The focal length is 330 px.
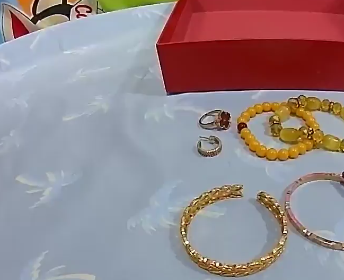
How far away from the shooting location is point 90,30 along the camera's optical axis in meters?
0.468

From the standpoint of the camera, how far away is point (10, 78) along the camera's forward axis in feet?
1.402

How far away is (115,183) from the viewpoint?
22.2 cm

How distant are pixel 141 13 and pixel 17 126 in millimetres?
262

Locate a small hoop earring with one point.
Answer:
(209,148)

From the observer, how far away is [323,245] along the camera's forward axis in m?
0.156

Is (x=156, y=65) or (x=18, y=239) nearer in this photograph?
(x=18, y=239)

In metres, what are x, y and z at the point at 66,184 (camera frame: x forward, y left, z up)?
(0.231, 0.078, -0.031)

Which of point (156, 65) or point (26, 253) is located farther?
point (156, 65)

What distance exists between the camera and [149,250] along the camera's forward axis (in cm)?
17.5

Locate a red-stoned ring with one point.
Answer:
[215,116]

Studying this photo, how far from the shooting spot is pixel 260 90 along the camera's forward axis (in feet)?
0.920

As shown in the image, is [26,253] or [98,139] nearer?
[26,253]

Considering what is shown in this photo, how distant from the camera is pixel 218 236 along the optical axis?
174mm

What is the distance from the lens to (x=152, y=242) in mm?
179

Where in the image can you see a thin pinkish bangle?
(333, 210)

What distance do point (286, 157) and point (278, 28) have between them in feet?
0.823

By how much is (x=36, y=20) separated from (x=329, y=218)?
0.515 meters

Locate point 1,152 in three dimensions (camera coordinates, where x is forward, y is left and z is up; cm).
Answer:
(28.3, 16.3, -0.6)

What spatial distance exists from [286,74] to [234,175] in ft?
0.377
